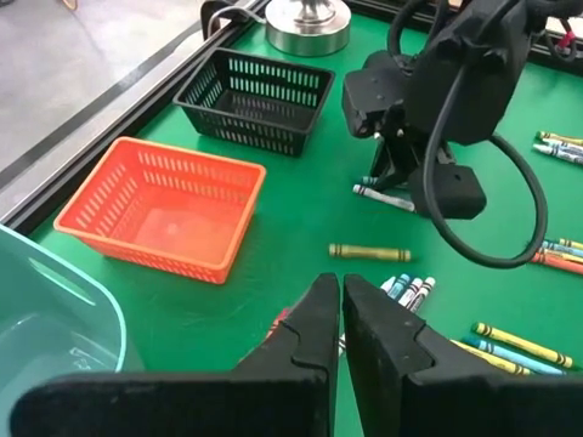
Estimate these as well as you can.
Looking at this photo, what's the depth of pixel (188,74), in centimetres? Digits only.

52.2

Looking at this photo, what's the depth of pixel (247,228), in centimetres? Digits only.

39.9

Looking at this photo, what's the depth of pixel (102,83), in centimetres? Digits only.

195.1

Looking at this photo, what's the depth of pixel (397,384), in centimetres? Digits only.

6.1

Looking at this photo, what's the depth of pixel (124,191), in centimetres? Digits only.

40.3

